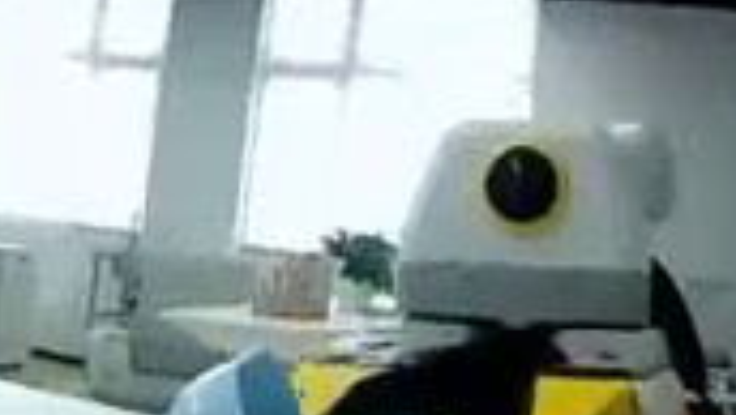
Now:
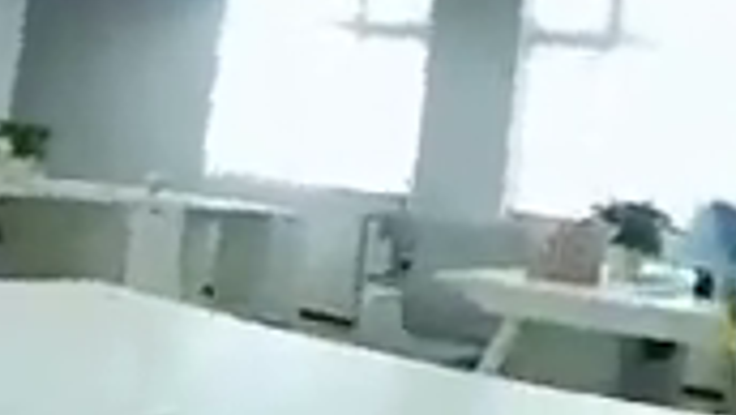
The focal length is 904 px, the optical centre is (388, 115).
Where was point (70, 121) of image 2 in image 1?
out of view
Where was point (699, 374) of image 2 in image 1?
hidden
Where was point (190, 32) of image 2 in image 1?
out of view
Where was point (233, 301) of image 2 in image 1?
out of view
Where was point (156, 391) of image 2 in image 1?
out of view
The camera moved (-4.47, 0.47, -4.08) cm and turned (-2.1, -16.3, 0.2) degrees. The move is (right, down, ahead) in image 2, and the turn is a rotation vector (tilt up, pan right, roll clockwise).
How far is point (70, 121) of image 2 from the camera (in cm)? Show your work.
Match in image 1: out of view, so can't triangulate
Depth ≈ 657.9 cm
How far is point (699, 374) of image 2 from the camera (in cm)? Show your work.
Match in image 1: hidden, so can't triangulate
Depth ≈ 364.8 cm
